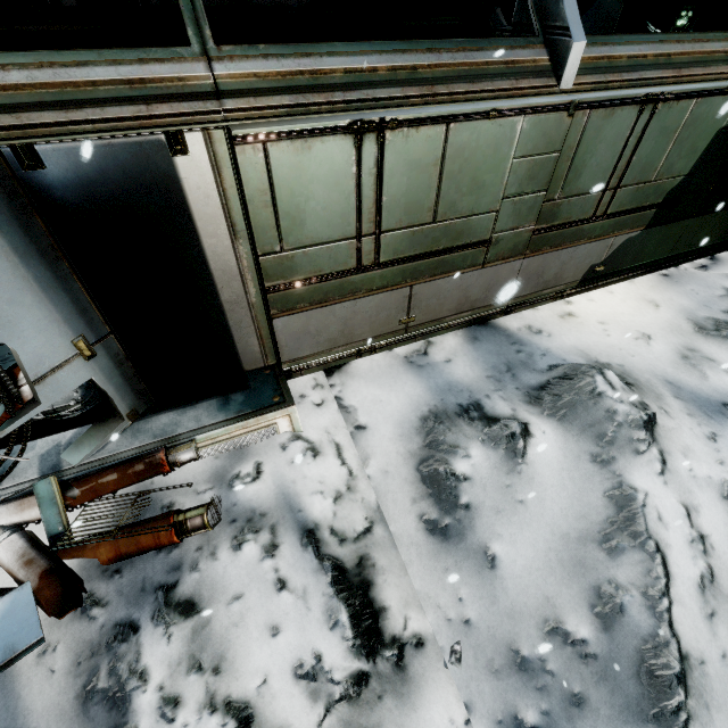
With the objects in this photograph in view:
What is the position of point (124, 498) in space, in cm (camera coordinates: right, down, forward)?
(-251, 141, 381)

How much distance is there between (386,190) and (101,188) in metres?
2.47

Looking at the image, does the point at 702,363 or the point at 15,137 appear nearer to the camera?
the point at 15,137

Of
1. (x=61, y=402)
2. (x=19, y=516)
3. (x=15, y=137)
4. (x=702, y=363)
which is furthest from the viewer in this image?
(x=702, y=363)

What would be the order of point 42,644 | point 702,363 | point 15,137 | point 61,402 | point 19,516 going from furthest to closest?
point 702,363, point 61,402, point 19,516, point 42,644, point 15,137

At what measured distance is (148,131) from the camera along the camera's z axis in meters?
2.81

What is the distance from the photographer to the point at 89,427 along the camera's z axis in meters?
4.11

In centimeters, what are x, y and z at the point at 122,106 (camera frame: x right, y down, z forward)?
(-186, -199, 280)

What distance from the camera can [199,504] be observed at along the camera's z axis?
369 cm

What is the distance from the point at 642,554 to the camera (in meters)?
3.37

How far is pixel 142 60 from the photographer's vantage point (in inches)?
112

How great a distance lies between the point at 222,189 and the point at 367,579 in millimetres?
3839

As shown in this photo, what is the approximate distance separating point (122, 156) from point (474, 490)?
14.4 ft

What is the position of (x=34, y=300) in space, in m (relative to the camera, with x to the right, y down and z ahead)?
(-2.65, -0.51, 2.92)

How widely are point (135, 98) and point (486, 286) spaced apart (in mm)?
4391

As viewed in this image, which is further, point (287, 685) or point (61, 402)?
point (61, 402)

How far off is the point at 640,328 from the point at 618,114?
3.19 metres

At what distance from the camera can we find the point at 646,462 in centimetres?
386

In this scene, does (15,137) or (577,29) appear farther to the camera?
(577,29)

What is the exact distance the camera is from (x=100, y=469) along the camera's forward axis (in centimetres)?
373

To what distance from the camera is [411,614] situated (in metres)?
3.48

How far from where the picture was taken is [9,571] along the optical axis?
314 cm

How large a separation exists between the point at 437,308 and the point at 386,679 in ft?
13.5
